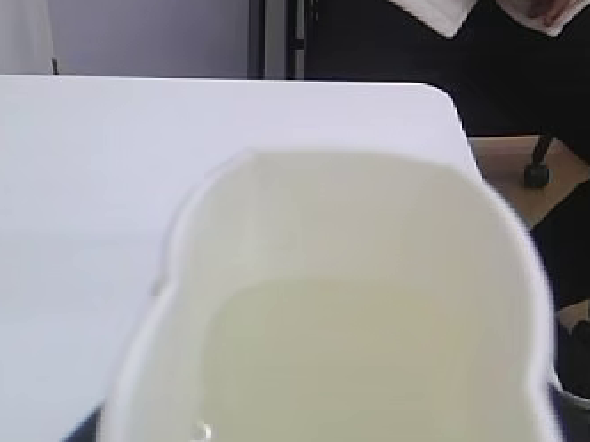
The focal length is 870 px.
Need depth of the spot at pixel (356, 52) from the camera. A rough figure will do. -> 132 centimetres.
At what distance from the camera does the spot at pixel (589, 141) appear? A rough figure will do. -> 119 centimetres.
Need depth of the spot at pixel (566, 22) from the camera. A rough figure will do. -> 118 centimetres.
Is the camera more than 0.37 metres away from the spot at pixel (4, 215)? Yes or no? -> Yes.
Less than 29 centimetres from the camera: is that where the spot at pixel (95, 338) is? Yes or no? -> No.
